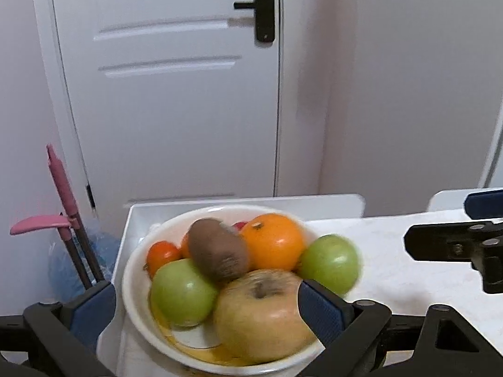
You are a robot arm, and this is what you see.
Operator: which direction does the white bowl @ (135, 284) have to move sideways to be centered in the pic?
[A] left
[B] right
Robot: [B] right
Operator: Is the black handle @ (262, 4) closer to the camera or farther from it than the kiwi?
[A] farther
[B] closer
Robot: [A] farther
Operator: The black handle stays put; if you carried the white bowl @ (135, 284) there, would you move it right or left across the image?
[A] right
[B] left
Robot: [A] right
Operator: Is the width of the kiwi over 60 mm?
[A] No
[B] Yes
Robot: [A] No
Operator: In camera-relative terms, what left/right, up/down and forward/back movement carries the white bowl @ (135, 284) to the position of the kiwi @ (218, 250)?
[A] left 72 mm, then down 38 mm, then back 50 mm
[B] left 72 mm, then up 38 mm, then back 50 mm
[C] right 72 mm, then down 38 mm, then back 50 mm
[D] right 72 mm, then up 38 mm, then back 50 mm
Robot: [D] right 72 mm, then up 38 mm, then back 50 mm
